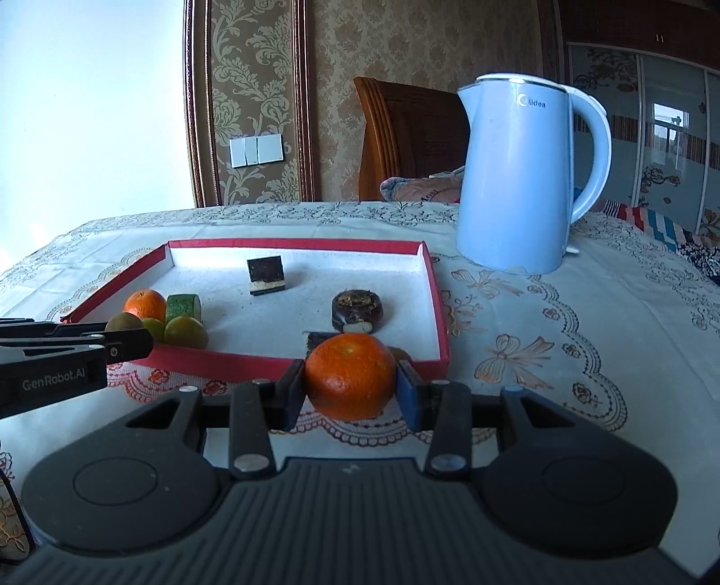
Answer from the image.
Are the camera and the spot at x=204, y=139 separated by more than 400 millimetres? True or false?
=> true
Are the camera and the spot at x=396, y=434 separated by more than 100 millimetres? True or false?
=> true
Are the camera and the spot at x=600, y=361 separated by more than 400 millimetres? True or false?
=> false
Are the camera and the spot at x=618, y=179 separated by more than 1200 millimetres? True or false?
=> true
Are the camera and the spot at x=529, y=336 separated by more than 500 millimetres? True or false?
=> false
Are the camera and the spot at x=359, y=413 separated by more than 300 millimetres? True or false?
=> false
